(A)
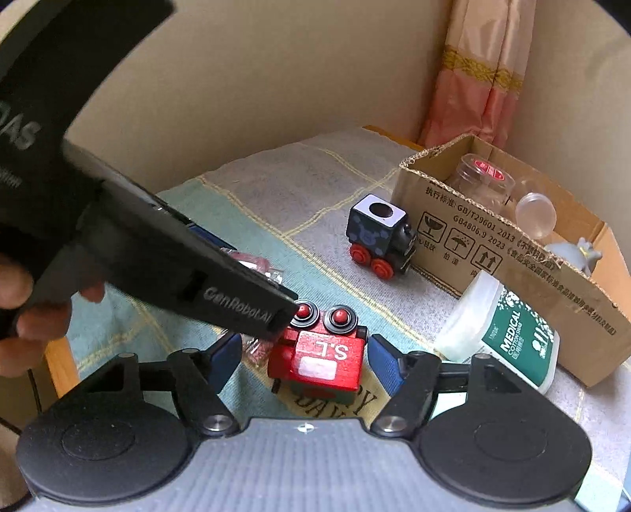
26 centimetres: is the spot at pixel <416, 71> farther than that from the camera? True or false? True.
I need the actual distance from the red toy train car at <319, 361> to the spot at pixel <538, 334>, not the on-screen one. 14.6 centimetres.
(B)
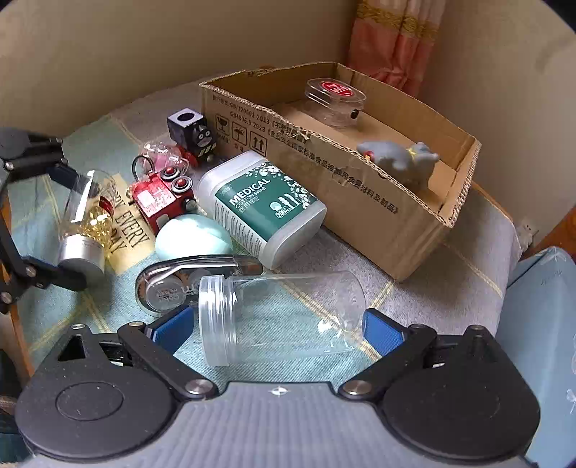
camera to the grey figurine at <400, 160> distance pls 21.3 centimetres.
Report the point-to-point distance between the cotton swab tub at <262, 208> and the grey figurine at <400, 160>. 13.4 centimetres.
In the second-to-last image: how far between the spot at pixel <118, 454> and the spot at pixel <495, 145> 92.1 centimetres.
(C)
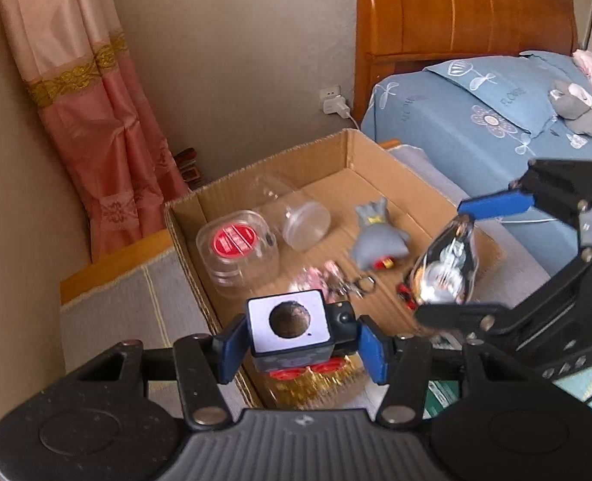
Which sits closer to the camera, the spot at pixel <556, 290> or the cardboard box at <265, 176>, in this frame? The spot at pixel <556, 290>.
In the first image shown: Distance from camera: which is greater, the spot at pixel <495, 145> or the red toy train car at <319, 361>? The spot at pixel <495, 145>.
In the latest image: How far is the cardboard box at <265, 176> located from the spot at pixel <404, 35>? 82.5 centimetres.
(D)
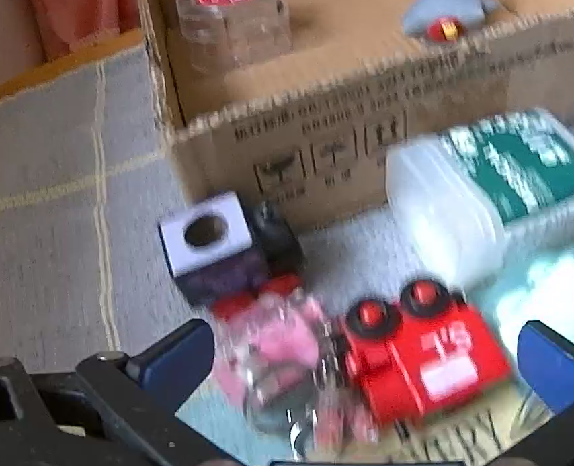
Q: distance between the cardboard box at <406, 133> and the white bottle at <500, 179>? 4.7 centimetres.
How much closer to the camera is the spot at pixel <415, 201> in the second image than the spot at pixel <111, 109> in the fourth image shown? 18.3 centimetres.
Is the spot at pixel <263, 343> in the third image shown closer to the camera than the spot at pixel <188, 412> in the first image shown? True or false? False.
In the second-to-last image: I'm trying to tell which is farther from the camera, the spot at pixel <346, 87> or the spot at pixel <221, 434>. The spot at pixel <346, 87>.
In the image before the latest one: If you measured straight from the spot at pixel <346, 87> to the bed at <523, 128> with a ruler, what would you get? 66.9 centimetres.
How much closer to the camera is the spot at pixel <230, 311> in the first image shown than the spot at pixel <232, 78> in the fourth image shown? 22.1 centimetres.
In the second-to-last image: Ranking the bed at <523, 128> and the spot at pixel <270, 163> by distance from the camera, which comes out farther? The bed at <523, 128>.
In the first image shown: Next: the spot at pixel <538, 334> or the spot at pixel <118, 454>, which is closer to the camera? The spot at pixel <118, 454>.
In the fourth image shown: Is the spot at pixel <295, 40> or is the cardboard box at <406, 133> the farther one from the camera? The spot at pixel <295, 40>.
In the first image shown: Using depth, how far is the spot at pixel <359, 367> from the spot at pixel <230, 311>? 7.6 centimetres.
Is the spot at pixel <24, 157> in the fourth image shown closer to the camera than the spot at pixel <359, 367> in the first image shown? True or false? False.
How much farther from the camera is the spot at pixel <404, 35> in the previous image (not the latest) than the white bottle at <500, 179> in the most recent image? 63.9 centimetres.
